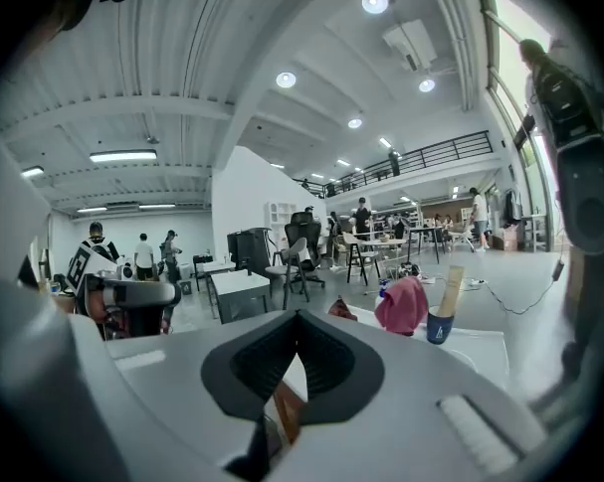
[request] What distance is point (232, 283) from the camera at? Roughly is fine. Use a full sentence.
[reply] Looking through the camera, point (232, 283) is about 1.2 metres away.
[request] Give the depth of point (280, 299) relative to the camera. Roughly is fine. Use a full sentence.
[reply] In this image, the depth of point (280, 299) is roughly 1.9 metres.
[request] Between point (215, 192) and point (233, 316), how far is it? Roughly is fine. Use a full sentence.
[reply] Point (215, 192) lies at a distance from point (233, 316) of about 2.5 metres.
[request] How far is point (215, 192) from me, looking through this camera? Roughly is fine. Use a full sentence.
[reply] Relative to the camera, point (215, 192) sits at a depth of 2.7 metres.
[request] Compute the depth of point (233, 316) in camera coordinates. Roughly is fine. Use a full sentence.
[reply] Point (233, 316) is at a depth of 1.2 metres.
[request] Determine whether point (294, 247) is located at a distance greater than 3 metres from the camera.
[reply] no
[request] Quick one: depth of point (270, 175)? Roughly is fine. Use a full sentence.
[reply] The z-distance from the camera to point (270, 175) is 4.1 metres.
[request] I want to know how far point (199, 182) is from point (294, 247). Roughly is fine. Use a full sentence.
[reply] distance from point (199, 182) to point (294, 247) is roughly 3.5 metres
